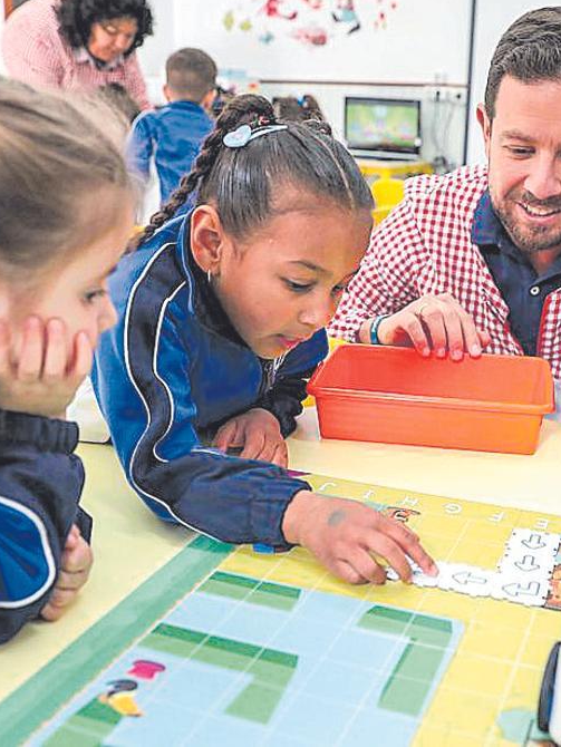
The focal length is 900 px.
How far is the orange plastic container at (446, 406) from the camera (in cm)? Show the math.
Edge pixels: (309, 390), (555, 408)
Physical size ≈ 30.5 cm
Size in pixels = √((555 − 309)² + (408 − 390)²) = 247 px
Depth = focal length × physical size / size in pixels = 900 × 30.5 / 247 = 111.1 cm
